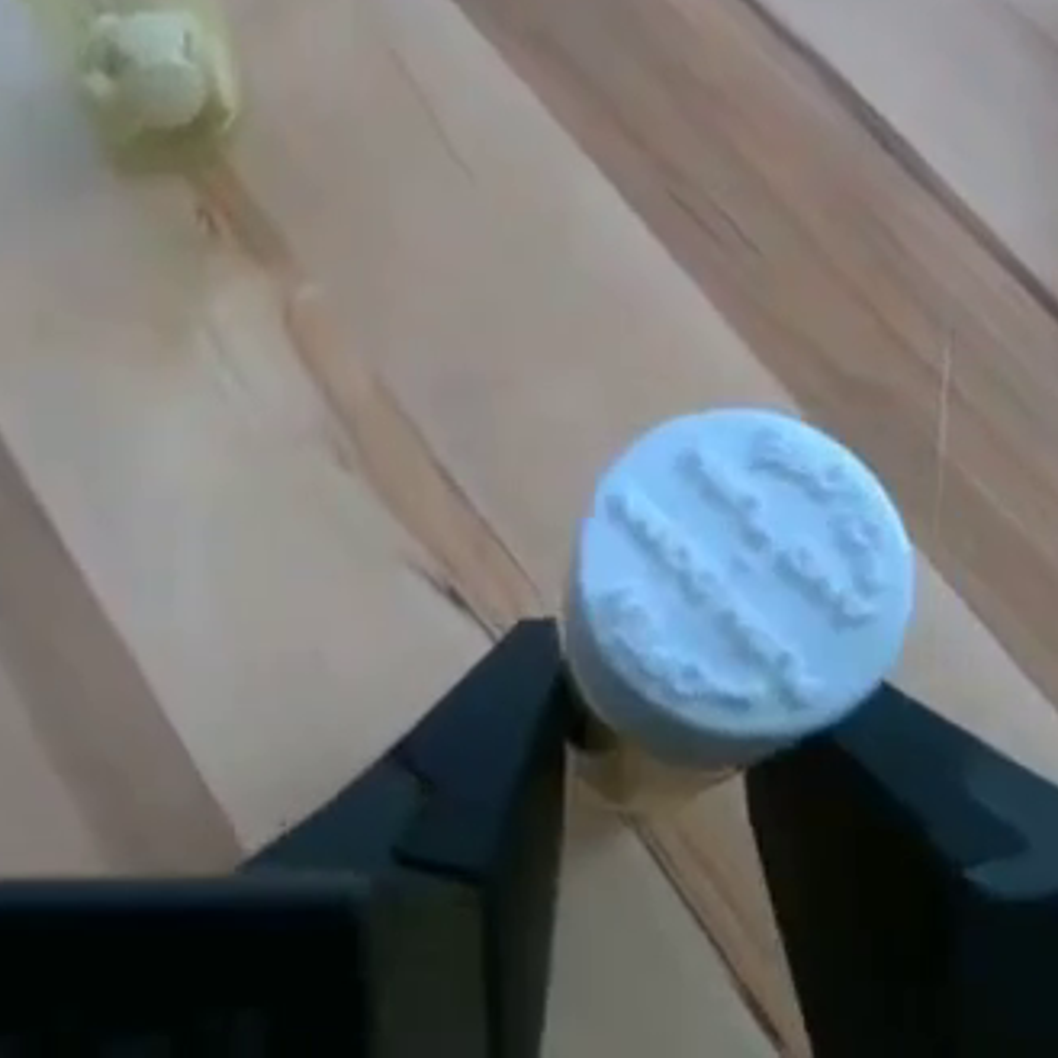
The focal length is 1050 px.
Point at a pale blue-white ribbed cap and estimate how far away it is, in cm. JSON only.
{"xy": [741, 580], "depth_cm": 6.9}
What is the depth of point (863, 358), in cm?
14.5
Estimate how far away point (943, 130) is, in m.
0.161
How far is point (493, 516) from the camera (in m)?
0.132
